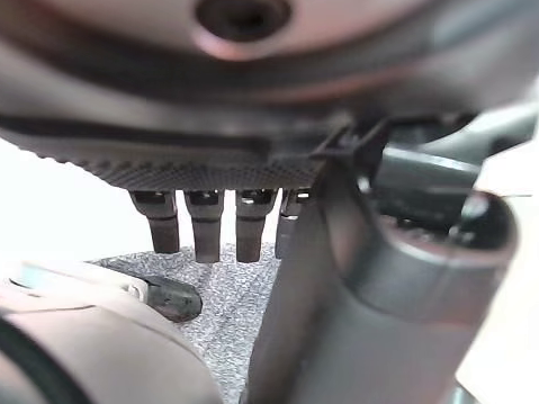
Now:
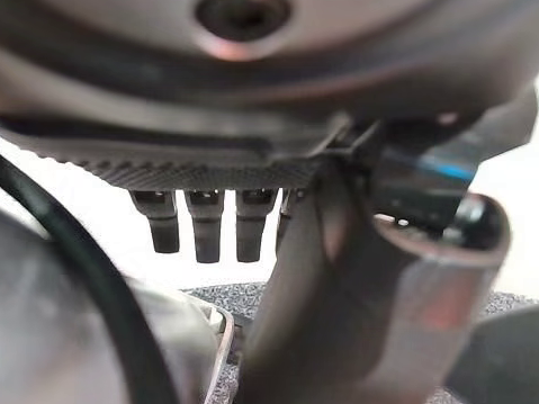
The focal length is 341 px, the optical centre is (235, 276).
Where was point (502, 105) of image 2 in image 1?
on the gripper
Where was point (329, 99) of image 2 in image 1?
on the gripper
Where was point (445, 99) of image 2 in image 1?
on the gripper
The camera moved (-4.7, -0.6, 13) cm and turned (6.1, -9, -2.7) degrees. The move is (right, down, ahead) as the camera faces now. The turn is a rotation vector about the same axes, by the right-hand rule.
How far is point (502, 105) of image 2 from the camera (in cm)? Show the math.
Match in image 1: it moves with the camera, so can't triangulate
Depth by eye ≈ 5.4 cm
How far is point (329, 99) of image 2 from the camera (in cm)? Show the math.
Match in image 1: it moves with the camera, so can't triangulate
Depth by eye ≈ 5.3 cm
